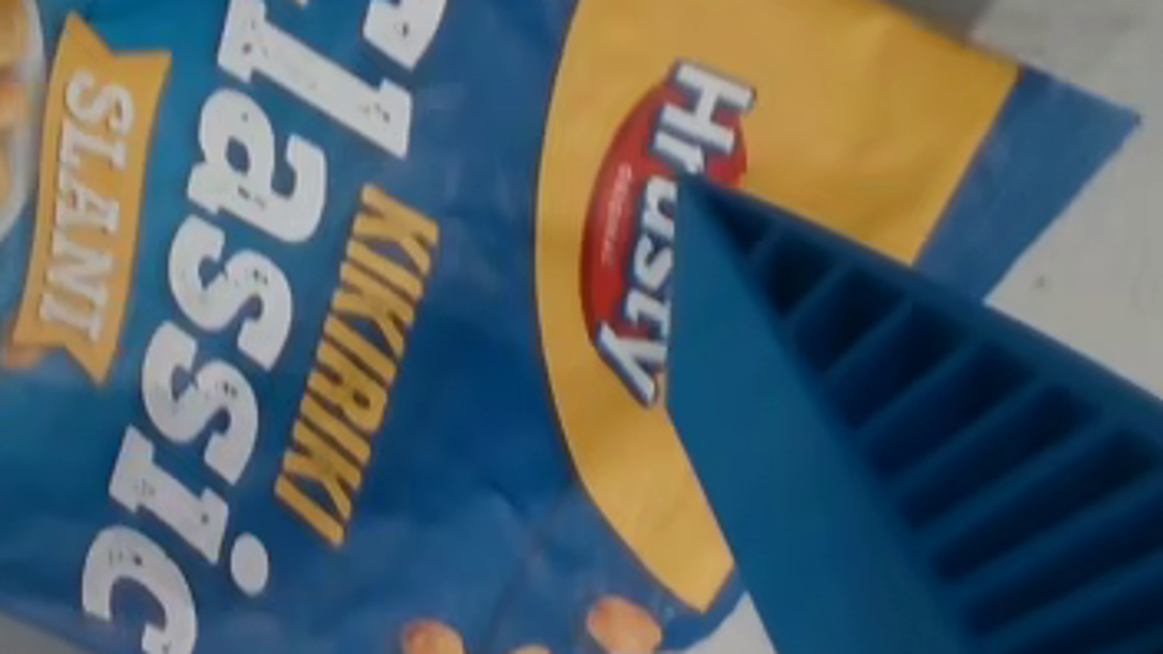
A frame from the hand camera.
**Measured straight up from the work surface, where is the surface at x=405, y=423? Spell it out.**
twenty-four millimetres

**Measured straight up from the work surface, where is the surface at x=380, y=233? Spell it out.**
nineteen millimetres

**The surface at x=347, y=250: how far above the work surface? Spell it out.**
eighteen millimetres

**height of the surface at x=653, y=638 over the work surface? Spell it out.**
thirty-five millimetres

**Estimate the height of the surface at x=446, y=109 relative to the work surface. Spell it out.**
twenty-one millimetres

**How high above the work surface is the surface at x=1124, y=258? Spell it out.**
zero millimetres

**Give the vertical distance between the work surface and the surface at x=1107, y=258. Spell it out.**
zero millimetres

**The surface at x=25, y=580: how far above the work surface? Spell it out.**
fifteen millimetres

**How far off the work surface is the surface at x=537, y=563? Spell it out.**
thirty-two millimetres

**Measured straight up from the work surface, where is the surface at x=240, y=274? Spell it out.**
sixteen millimetres

